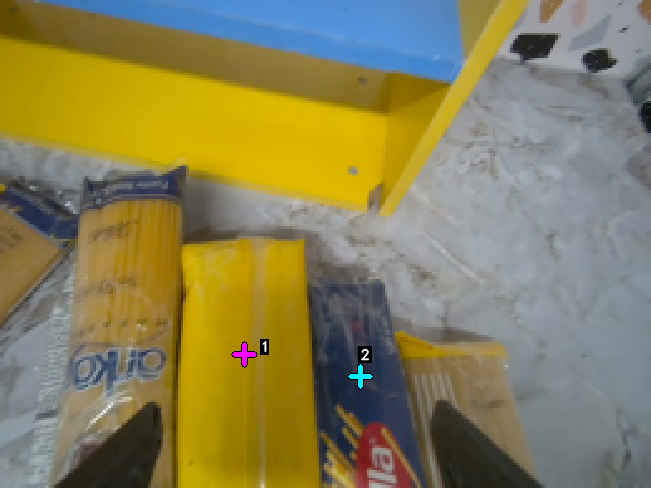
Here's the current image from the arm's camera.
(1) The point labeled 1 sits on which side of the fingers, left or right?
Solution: Left
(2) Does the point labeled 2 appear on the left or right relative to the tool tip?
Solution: Right
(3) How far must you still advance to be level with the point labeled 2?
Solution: 6.7cm
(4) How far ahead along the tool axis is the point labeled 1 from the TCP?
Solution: 6.4cm
